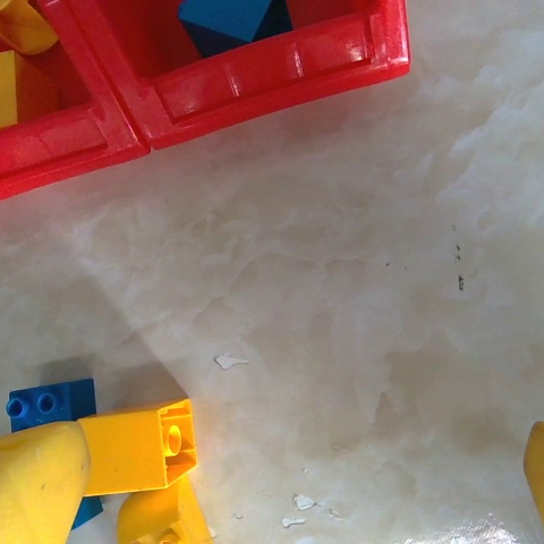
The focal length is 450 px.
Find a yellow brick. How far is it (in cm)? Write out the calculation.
Location: (142, 448)
Edges: (132, 409), (143, 490)
Apparent span = sqrt((143 - 132)**2 + (490 - 409)**2) = 82 px
Real span ~ 3.3 cm
Depth = focal length * real span / apparent span = 450 * 3.3 / 82 = 18.1 cm
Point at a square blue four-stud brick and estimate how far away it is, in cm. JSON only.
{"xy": [69, 401], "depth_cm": 20.3}
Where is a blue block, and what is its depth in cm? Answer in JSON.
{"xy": [220, 25], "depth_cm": 19.6}
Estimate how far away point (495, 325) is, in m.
0.195
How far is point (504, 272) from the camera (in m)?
0.197
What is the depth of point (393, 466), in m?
0.195
